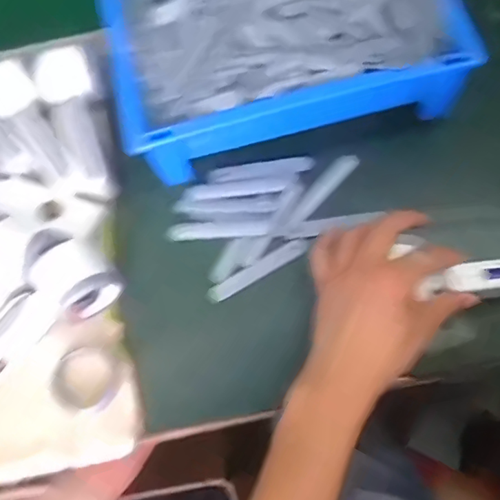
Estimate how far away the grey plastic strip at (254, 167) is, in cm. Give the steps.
Endpoints: (207, 177), (315, 163)
Physical size ≈ 10.7 cm
Apparent size = √((315 - 207)² + (177 - 163)²) = 109 px
Focal length ≈ 540 px
Depth = focal length × physical size / apparent size = 540 × 10.7 / 109 = 53.0 cm
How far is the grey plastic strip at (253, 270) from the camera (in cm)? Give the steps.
Endpoints: (208, 298), (309, 240)
Physical size ≈ 10.7 cm
Apparent size = √((309 - 208)² + (298 - 240)²) = 116 px
Depth = focal length × physical size / apparent size = 540 × 10.7 / 116 = 49.8 cm
